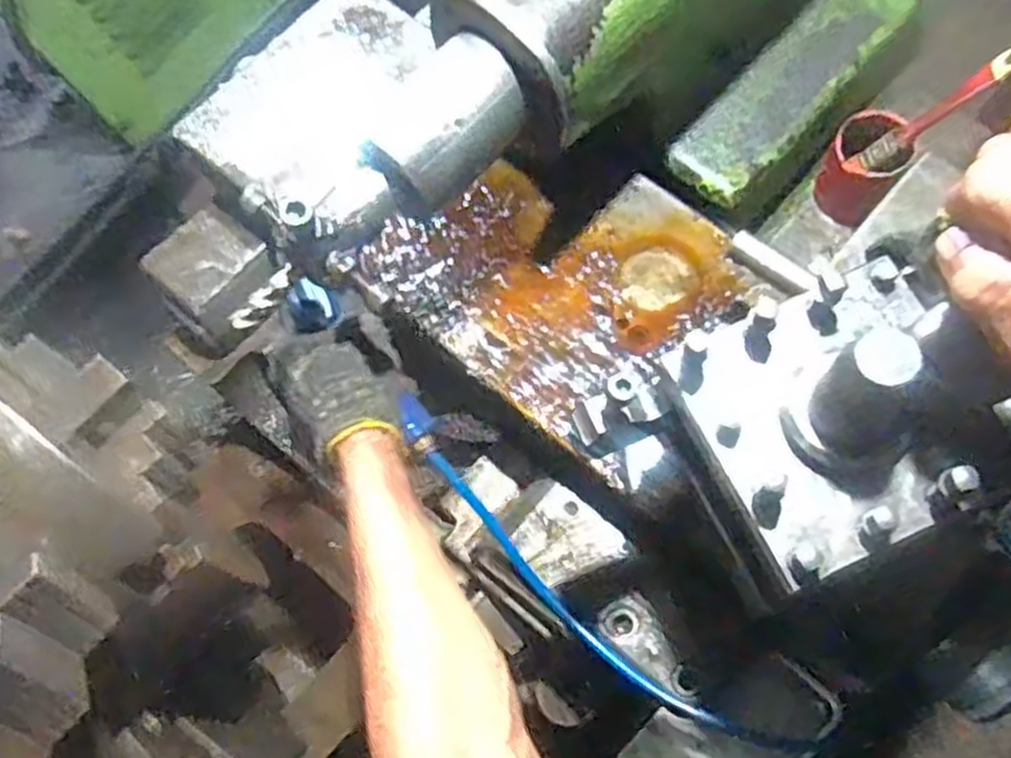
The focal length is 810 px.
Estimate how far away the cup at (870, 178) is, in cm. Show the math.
Edges: (900, 115), (822, 213)
Physical span ~ 10.1 cm
Span in pixels = sqrt((900 - 822)**2 + (213 - 115)**2) = 125 px
Depth = focal length * physical span / span in pixels = 810 * 10.1 / 125 = 65.4 cm
